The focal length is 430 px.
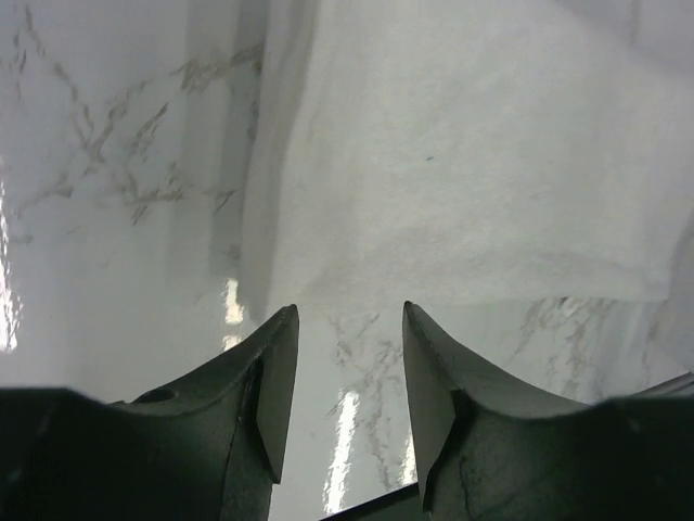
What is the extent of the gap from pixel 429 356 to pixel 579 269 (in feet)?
0.979

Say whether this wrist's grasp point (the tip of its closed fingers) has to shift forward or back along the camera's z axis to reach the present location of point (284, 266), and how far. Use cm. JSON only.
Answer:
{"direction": "forward", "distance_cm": 7.4}

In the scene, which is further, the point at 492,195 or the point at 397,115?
the point at 492,195

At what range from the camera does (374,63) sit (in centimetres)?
19.9

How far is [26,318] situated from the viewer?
177 millimetres

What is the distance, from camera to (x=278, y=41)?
7.76 inches

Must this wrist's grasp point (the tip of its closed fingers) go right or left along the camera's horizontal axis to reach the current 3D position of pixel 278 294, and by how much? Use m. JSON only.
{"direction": "left", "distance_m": 0.039}

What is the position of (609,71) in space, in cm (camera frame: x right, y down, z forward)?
(17.4, -13.0, 28.5)

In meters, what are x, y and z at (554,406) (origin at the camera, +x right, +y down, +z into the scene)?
(0.031, 0.022, 0.066)

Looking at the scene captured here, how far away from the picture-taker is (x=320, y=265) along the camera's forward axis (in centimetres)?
22.3

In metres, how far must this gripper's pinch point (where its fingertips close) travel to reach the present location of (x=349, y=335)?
0.127

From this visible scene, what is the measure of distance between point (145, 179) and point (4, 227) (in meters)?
0.055

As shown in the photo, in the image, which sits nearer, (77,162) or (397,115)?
(77,162)

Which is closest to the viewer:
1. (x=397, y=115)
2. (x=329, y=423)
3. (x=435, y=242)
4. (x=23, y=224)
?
(x=23, y=224)

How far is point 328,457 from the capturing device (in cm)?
29.6

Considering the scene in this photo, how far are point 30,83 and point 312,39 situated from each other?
0.117 meters

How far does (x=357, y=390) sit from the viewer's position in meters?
0.291

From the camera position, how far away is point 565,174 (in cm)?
29.8

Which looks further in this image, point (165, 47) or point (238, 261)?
point (238, 261)

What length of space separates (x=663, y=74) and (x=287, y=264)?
1.037 ft

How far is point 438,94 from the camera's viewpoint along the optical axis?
8.67 inches

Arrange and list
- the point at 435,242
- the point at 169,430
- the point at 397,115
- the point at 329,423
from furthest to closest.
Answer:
the point at 329,423
the point at 435,242
the point at 397,115
the point at 169,430

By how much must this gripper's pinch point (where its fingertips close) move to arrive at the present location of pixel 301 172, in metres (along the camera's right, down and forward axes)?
(-0.023, -0.063, 0.059)

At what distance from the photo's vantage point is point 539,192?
28.8 cm

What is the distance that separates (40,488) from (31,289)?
17.9 cm

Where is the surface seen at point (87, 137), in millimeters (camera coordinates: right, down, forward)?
(-107, -50, 170)

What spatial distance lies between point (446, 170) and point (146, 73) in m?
0.154
